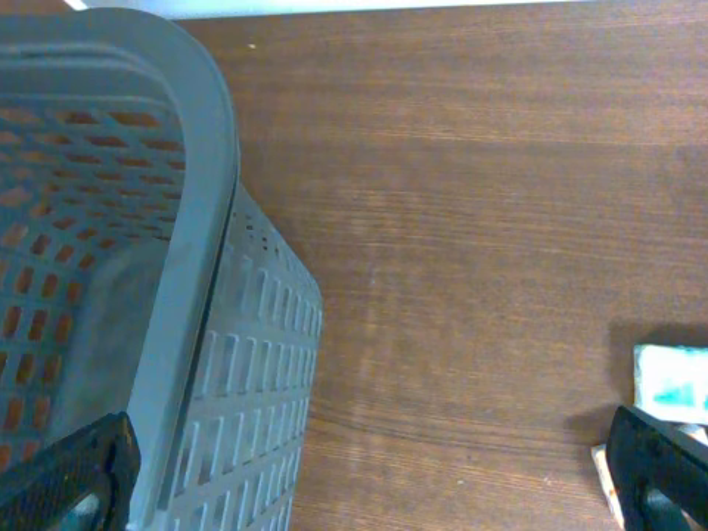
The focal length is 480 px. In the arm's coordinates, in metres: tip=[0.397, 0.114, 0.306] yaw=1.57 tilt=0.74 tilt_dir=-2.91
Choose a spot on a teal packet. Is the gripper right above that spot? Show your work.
Teal packet: at (695, 387)
Where the gripper would land: (453, 404)
Gap right in the image: about 0.173 m
Gap up in the image: about 0.013 m
Image right, in the arm's axes = (cos(yaw), sin(yaw)) = (cos(1.57), sin(1.57)) = (0.001, 1.000)
Image up, in the arm's axes = (-sin(yaw), cos(yaw)) = (-1.000, 0.001)
Move = gap right * image right + gap up * image up = 0.173 * (0.001, 1.000) + 0.013 * (-1.000, 0.001) = (-0.013, 0.173) m
Target = tip + move = (0.397, 0.114) + (-0.013, 0.173) = (0.384, 0.287) m
Distance to move = sqrt((-0.013)^2 + 0.173^2) = 0.173 m
Lined up (within 0.02 m)? 0.173 >= 0.02, so no
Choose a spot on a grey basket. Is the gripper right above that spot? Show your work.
Grey basket: at (50, 221)
Where the gripper would land: (453, 404)
Gap right in the image: about -0.305 m
Gap up in the image: about 0.138 m
Image right, in the arm's axes = (cos(yaw), sin(yaw)) = (cos(1.57), sin(1.57)) = (0.001, 1.000)
Image up, in the arm's axes = (-sin(yaw), cos(yaw)) = (-1.000, 0.001)
Move = gap right * image right + gap up * image up = -0.305 * (0.001, 1.000) + 0.138 * (-1.000, 0.001) = (-0.138, -0.305) m
Target = tip + move = (0.397, 0.114) + (-0.138, -0.305) = (0.259, -0.191) m
Distance to move = sqrt((-0.138)^2 + (-0.305)^2) = 0.335 m
Lined up (within 0.02 m)? 0.335 >= 0.02, so no
